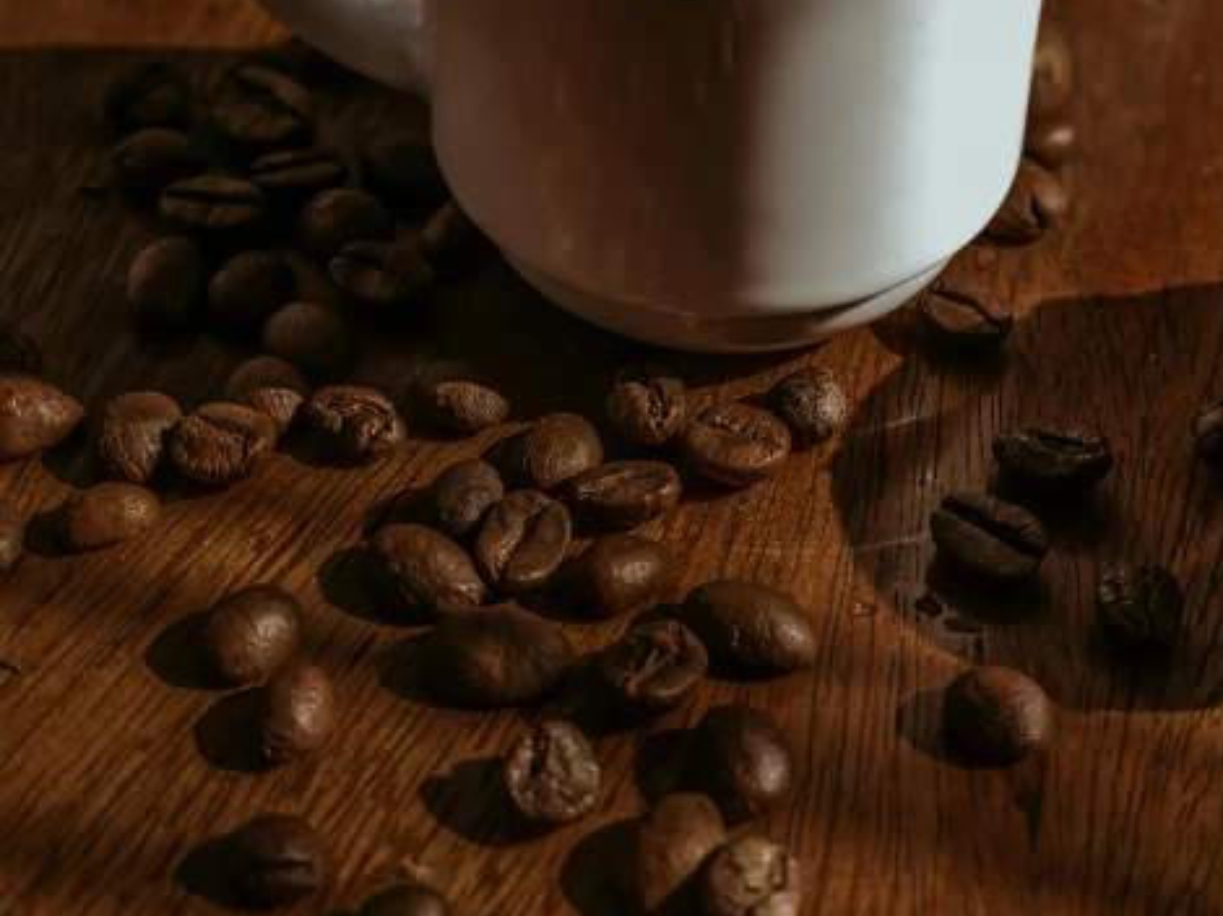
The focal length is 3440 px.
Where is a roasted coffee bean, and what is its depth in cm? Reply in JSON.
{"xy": [495, 657], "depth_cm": 29.8}
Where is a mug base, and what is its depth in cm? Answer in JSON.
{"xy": [719, 329], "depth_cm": 32.3}
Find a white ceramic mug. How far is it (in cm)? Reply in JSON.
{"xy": [670, 50], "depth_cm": 30.1}
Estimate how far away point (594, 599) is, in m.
0.306
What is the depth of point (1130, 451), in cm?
32.6
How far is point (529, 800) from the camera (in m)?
0.289
